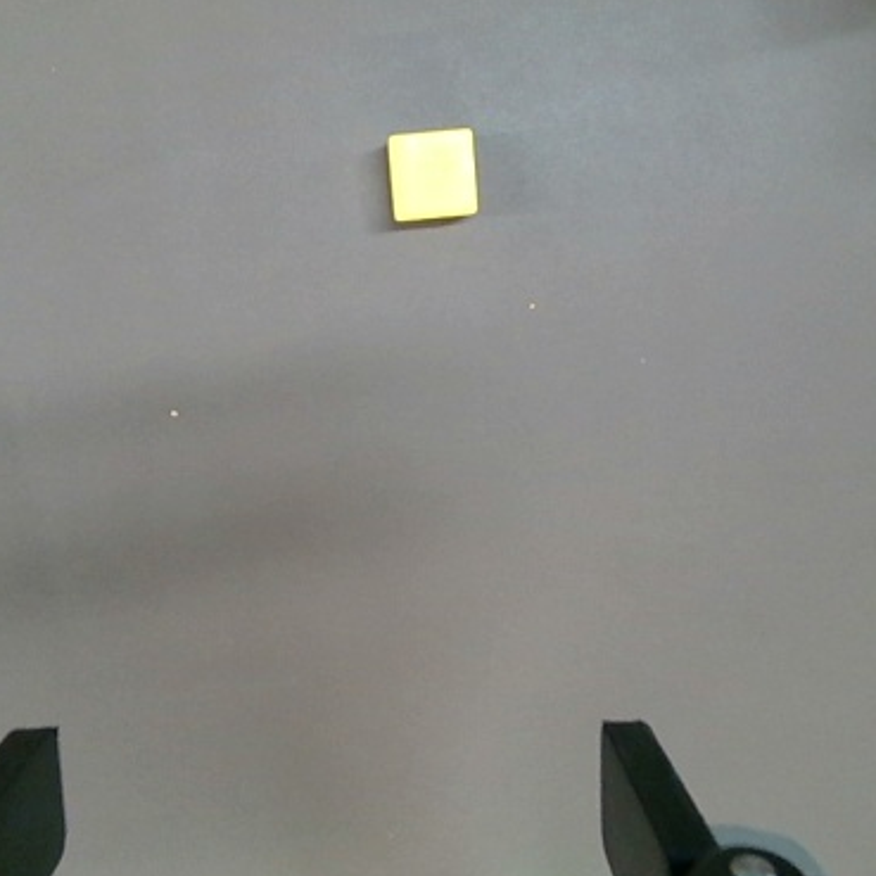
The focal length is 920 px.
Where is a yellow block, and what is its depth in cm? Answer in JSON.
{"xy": [433, 176], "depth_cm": 53.1}
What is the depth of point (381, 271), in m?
0.591
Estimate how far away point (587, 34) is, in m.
0.562
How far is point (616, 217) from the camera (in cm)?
58.3
